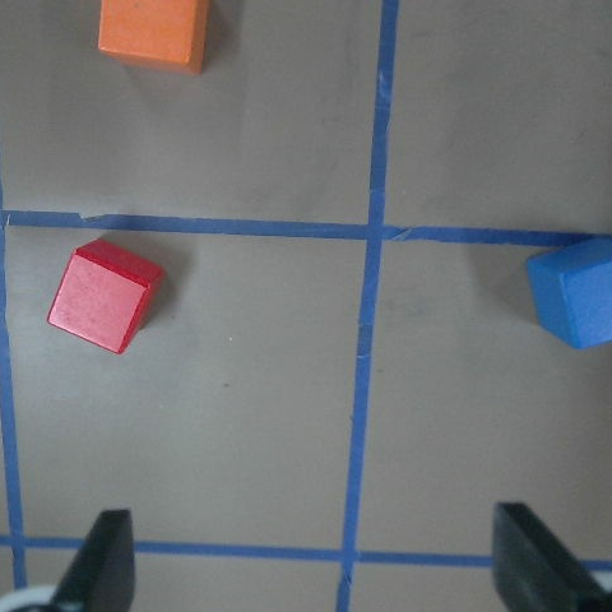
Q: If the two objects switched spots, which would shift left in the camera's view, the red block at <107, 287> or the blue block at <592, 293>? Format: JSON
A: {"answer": "the blue block"}
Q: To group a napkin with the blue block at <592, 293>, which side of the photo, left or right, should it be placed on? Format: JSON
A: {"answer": "right"}
